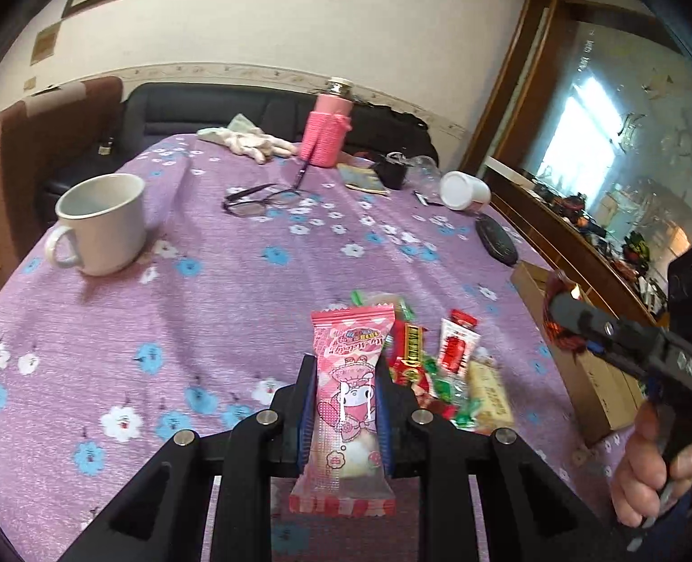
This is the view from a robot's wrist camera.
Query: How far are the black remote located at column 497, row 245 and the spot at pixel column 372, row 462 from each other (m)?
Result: 0.445
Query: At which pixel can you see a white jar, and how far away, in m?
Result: column 463, row 191, 0.525 m
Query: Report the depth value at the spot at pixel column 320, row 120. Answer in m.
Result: 0.460
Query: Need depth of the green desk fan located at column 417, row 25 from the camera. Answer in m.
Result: Not visible
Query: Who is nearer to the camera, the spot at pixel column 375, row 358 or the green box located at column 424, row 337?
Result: Not in the image
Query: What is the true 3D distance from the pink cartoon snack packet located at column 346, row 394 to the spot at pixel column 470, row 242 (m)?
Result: 0.426
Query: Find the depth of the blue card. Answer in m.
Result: Not in view
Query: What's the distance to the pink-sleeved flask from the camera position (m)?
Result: 0.464
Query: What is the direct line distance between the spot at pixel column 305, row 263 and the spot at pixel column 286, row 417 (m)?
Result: 0.198
